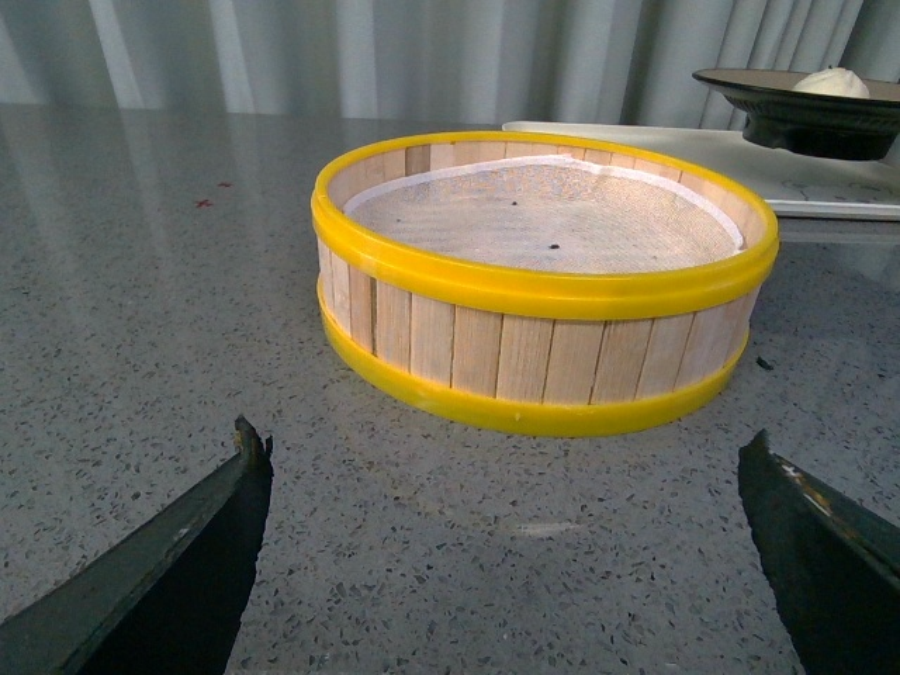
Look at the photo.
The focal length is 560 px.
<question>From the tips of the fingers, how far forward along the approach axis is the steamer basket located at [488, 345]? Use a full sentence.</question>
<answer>Only counting the approach direction, the steamer basket located at [488, 345] is forward of the fingertip plane by 0.096 m.</answer>
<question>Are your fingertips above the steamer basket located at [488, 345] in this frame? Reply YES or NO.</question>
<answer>NO.</answer>
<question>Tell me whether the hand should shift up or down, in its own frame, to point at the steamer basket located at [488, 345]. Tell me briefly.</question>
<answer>It's down.</answer>
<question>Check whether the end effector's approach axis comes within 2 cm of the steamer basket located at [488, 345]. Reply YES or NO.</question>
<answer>NO</answer>
